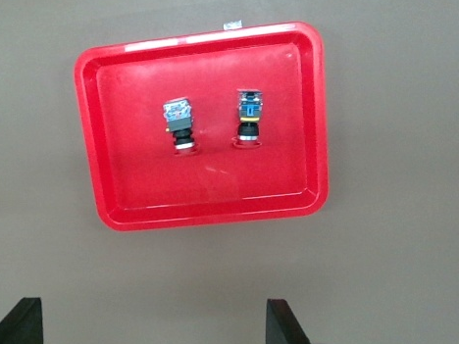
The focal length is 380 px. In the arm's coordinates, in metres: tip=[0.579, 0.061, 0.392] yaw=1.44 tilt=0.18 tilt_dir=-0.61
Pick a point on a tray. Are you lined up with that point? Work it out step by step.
Tray: pixel (149, 186)
Spot straight below the gripper: (194, 139)
Offset right in the image: about -0.070 m
Offset up in the image: about -0.074 m
Image right, in the arm's axes = (cos(yaw), sin(yaw)) = (cos(1.44), sin(1.44)) = (0.130, 0.991)
Image up, in the arm's axes = (-sin(yaw), cos(yaw)) = (-0.991, 0.130)
Move = offset right * image right + offset up * image up = -0.070 * (0.130, 0.991) + (-0.074) * (-0.991, 0.130) = (0.064, -0.079) m
Goal = tip + move = (0.579, 0.061) + (0.064, -0.079) = (0.643, -0.018) m
Distance to move = sqrt(0.064^2 + (-0.079)^2) = 0.102 m
Lined up (within 0.02 m)? 0.102 >= 0.02, so no
